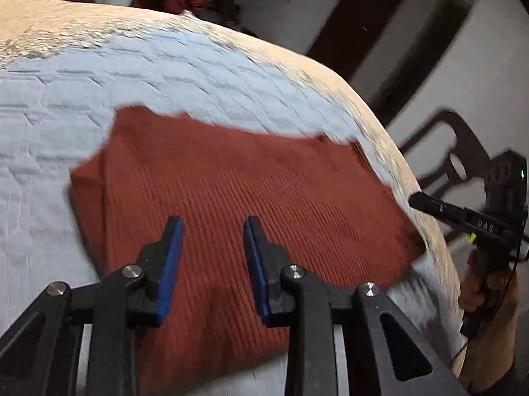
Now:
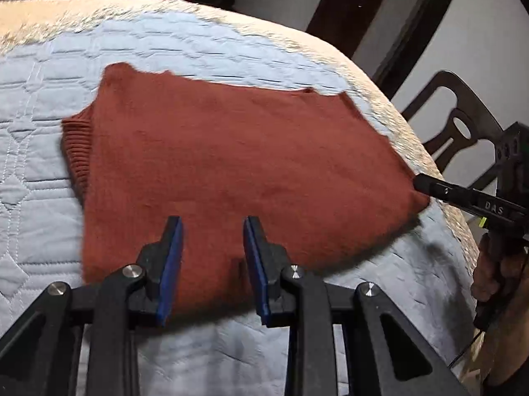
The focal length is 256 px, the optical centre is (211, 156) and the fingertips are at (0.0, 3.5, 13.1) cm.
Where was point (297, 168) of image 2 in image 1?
[304, 228]
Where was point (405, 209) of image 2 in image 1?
[400, 260]
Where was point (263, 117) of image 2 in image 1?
[276, 169]
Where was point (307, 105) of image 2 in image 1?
[318, 155]
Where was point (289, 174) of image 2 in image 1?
[295, 234]
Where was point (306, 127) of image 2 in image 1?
[315, 180]
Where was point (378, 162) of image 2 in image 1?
[379, 215]
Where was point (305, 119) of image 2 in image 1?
[315, 172]
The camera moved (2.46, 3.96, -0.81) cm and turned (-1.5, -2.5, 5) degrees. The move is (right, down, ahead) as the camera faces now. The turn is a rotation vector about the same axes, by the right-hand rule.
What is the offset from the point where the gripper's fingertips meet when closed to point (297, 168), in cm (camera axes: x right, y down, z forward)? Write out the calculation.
In image 1: (304, 228)
Lens distortion: too large to triangulate
Estimated depth ≈ 19.0 cm
Right of the camera ≈ 6.7 cm
Down from the camera ≈ 0.9 cm
From the fingertips = (right, down, depth) − fingertips = (6.7, 0.9, 19.0) − (0.0, 3.5, 13.1) = (6.7, -2.6, 5.9) cm
Is that point where the fingertips would close? no
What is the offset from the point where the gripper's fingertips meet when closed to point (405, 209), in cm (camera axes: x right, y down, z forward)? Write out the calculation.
In image 1: (400, 260)
Lens distortion: too large to triangulate
Estimated depth ≈ 20.0 cm
Right of the camera ≈ 19.8 cm
Down from the camera ≈ 5.4 cm
From the fingertips = (right, down, depth) − fingertips = (19.8, 5.4, 20.0) − (0.0, 3.5, 13.1) = (19.8, 1.9, 6.9) cm
Is that point where the fingertips would close? no
